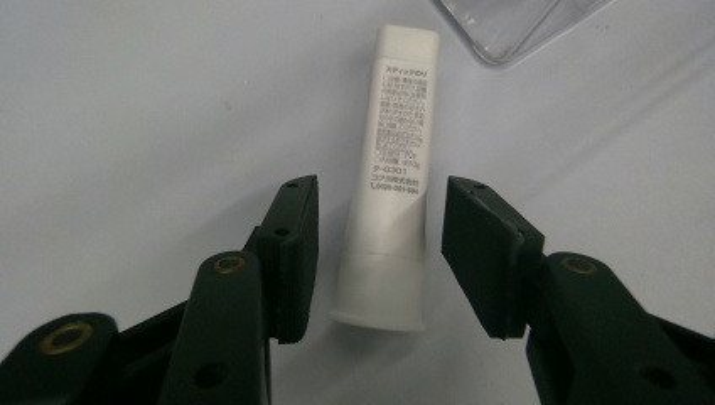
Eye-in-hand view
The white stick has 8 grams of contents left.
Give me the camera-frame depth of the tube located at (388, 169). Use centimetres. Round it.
10 centimetres

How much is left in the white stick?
The white stick has 8 grams left.

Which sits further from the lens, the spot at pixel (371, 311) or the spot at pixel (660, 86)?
The spot at pixel (660, 86)

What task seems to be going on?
Grasping a white glue stick

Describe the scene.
A dark two-fingered gripper is open around a white stick-shaped tube with Japanese print on it. The tube lies on a plain, pale surface. Part of a clear plastic object is visible at the top edge.

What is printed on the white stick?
Dark Japanese text

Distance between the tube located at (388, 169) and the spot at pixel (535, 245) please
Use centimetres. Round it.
4 centimetres

